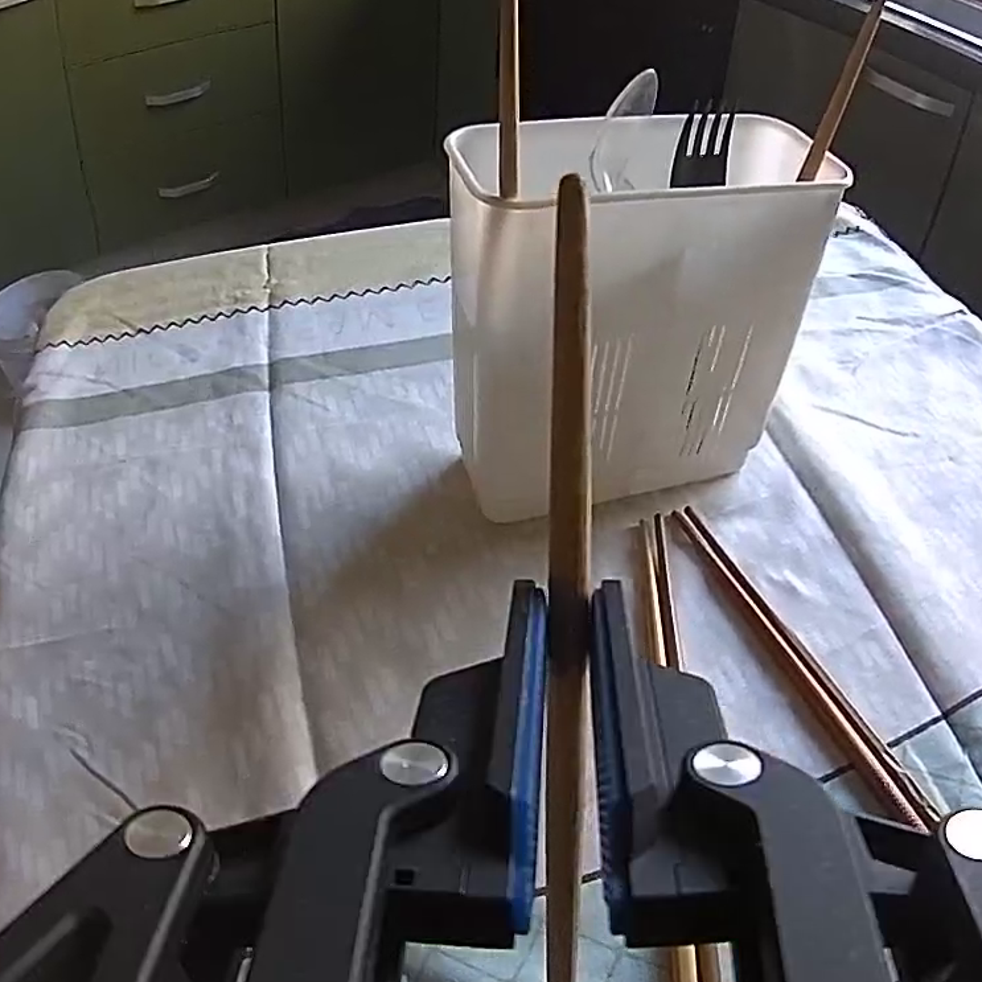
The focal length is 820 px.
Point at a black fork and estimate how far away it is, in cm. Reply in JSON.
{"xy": [703, 146], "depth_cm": 32.1}
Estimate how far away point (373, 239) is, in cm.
52.2
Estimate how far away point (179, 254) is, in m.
1.734
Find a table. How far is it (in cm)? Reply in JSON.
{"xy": [148, 496], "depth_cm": 34.5}
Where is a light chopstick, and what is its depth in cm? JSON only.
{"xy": [571, 469], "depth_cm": 12.3}
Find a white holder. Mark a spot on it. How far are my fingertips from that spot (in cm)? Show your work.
Where the fingertips would meet: pixel (562, 621), depth ≈ 13.1 cm
White holder: pixel (637, 324), depth ≈ 29.5 cm
Forward = object depth - fingertip depth = 29.5 - 13.1 = 16.4 cm
Right of the fingertips ≈ 2.7 cm
Down from the fingertips ≈ -6.6 cm
Distance = sqrt(forward^2 + right^2 + down^2) = sqrt(16.4^2 + 2.7^2 + (-6.6)^2) = 17.9 cm
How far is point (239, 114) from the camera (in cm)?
162.4
